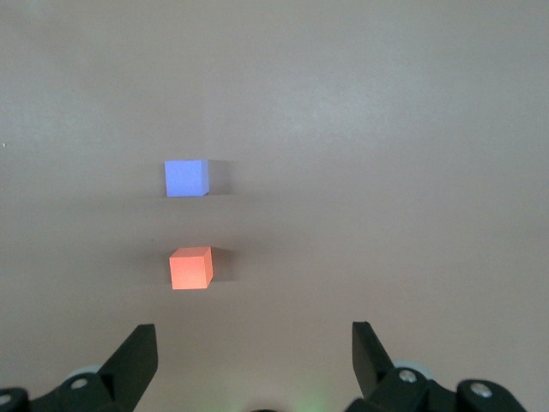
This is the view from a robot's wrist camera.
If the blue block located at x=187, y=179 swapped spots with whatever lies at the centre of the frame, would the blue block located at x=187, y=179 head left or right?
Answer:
right
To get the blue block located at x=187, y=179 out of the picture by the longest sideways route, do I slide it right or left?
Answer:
right
